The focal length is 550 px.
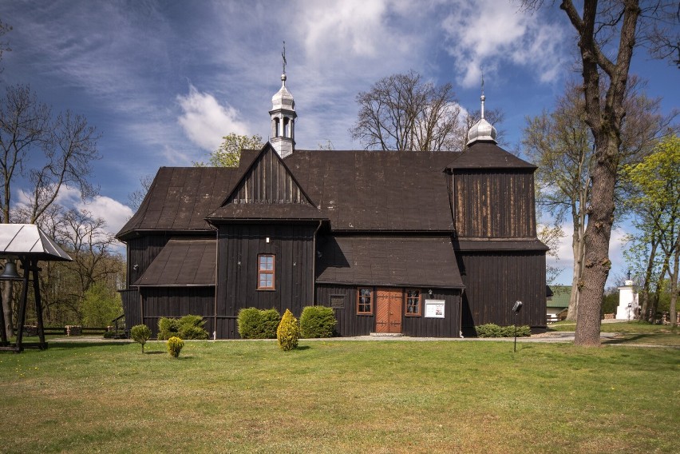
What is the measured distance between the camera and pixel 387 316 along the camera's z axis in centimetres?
2373

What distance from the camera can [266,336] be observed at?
22688 mm

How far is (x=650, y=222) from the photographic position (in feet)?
99.9

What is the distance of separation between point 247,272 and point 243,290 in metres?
0.79

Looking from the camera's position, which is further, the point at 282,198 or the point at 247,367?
the point at 282,198

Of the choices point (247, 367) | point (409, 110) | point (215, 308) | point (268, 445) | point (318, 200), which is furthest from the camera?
point (409, 110)

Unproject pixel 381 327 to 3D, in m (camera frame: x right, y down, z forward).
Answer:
(1.80, 4.31, 23.72)

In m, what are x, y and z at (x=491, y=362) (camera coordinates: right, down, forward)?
(3.99, 3.57, 14.55)

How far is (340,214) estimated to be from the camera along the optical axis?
27.4m

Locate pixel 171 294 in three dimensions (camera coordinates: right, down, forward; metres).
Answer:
(-7.44, 2.99, 24.44)

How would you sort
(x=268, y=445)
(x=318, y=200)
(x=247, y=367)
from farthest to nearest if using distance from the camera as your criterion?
(x=318, y=200) > (x=247, y=367) > (x=268, y=445)

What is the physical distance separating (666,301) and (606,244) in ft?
92.8

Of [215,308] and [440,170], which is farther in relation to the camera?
[440,170]

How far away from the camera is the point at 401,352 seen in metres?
16.4

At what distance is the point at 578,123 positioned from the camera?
35.4m

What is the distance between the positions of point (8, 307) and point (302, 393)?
23.0 meters

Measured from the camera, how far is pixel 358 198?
2827 centimetres

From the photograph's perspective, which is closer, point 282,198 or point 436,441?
point 436,441

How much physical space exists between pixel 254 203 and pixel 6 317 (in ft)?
50.8

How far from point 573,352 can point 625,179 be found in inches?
751

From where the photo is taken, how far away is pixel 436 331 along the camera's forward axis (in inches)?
927

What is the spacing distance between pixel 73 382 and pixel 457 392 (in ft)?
27.6

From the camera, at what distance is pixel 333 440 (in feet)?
26.1
